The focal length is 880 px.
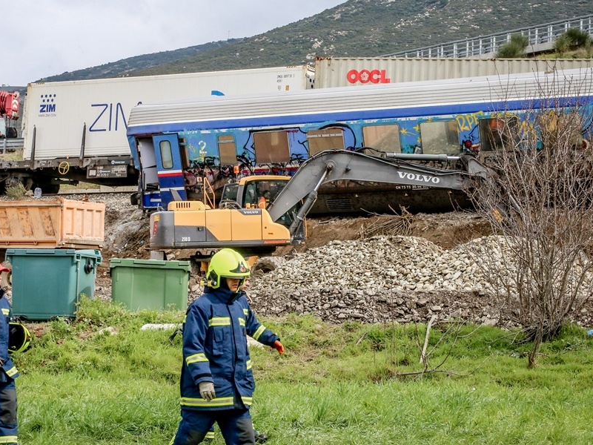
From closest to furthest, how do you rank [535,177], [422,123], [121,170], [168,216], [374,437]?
[374,437] < [535,177] < [168,216] < [422,123] < [121,170]

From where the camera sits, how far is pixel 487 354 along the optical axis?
1203 cm

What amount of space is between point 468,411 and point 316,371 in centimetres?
367

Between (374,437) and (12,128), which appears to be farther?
(12,128)

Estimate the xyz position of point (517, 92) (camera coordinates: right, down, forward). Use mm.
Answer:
(4713, -2783, 19069)

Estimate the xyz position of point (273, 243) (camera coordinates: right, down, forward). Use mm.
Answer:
(-457, 426, 17807)

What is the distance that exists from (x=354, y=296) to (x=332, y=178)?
18.3 ft

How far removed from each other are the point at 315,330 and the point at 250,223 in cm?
511

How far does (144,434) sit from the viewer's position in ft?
23.5

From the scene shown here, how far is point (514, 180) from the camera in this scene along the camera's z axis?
12072 mm

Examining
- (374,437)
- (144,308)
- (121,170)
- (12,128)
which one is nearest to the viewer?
(374,437)

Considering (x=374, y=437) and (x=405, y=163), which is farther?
(x=405, y=163)

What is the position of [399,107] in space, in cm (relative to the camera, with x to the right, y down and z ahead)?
(250, -279, 2148)

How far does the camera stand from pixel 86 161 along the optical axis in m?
28.0

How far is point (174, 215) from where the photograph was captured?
58.1ft

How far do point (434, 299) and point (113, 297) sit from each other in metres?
5.08

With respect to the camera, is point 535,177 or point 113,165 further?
point 113,165

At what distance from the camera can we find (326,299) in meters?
14.5

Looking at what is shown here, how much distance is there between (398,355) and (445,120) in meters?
10.5

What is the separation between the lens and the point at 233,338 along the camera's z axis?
5.88 metres

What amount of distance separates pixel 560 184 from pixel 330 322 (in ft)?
13.3

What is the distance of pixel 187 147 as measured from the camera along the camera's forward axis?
2276 centimetres

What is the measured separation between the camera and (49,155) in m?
29.6
